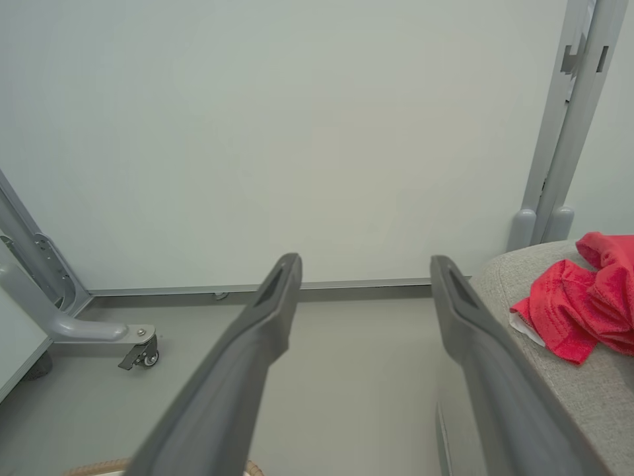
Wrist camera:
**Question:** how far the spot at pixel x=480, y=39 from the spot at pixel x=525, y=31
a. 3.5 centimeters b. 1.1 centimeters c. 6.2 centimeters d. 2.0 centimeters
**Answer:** c

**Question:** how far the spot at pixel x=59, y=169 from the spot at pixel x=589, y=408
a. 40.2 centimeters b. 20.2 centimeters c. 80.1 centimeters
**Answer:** c

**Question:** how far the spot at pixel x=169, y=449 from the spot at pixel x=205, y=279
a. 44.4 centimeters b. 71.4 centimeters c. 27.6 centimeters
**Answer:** b

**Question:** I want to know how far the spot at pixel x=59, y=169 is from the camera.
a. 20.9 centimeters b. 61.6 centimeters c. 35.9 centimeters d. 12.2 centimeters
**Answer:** b

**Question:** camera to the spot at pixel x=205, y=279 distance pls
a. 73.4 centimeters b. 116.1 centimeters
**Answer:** a

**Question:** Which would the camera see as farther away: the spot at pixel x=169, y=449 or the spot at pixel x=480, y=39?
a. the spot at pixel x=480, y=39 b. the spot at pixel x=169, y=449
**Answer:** a

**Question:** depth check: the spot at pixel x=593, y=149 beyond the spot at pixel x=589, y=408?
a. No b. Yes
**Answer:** b

